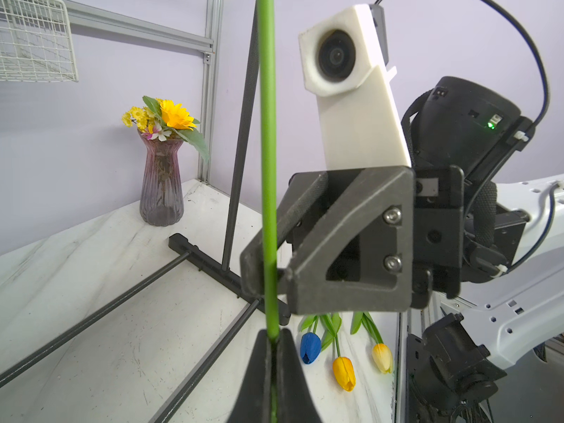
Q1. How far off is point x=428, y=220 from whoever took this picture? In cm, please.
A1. 12.7 centimetres.

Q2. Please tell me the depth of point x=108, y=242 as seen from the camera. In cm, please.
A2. 51.0 centimetres.

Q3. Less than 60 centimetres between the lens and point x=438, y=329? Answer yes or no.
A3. Yes.

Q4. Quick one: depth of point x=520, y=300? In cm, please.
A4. 32.0 centimetres.

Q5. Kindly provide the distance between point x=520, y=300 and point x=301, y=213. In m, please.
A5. 0.379 metres.

